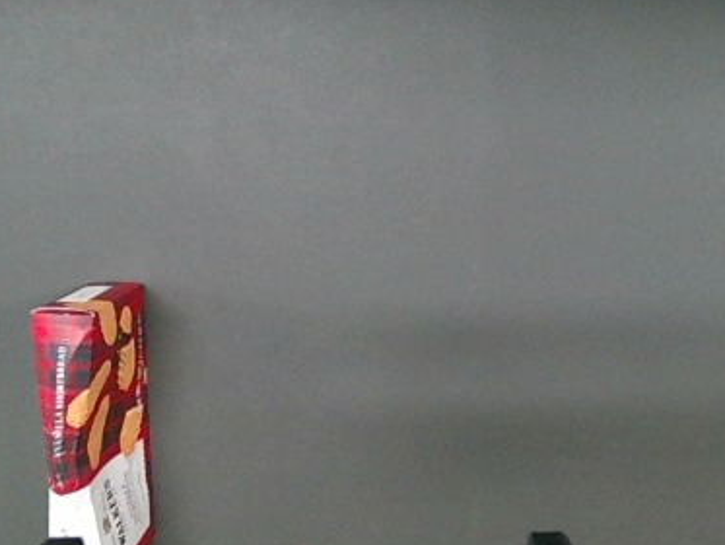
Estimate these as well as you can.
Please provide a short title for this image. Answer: Shortbread Box on a Grey Surface
Is pixel (461, 61) out past 1200 mm from the camera? Answer: No
In the actual world, pixel (265, 514) is how far from the grey table at (469, 113), in millimeters? Use a full sentence. Answer: A string stretched from pixel (265, 514) to the grey table at (469, 113) would measure 331 mm.
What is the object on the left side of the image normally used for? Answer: It is normally used for packaging and storing food.
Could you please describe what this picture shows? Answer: The picture shows a red tartan and white Walkers shortbread box at the lower left of an otherwise largely empty grey surface, with small dark objects at the bottom edge.
Quick one: depth of the grey table at (469, 113), in millimeters? Use a full sentence. Answer: Measured from the camera, the grey table at (469, 113) is 530 mm away.
